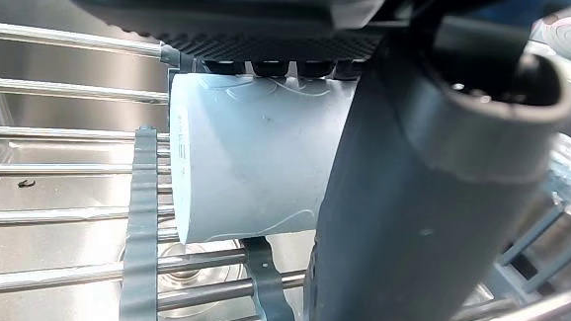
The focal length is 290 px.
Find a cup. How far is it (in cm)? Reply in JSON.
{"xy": [257, 174], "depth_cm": 9.1}
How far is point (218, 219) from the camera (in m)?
0.09
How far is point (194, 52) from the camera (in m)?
0.07
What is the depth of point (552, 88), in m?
0.05
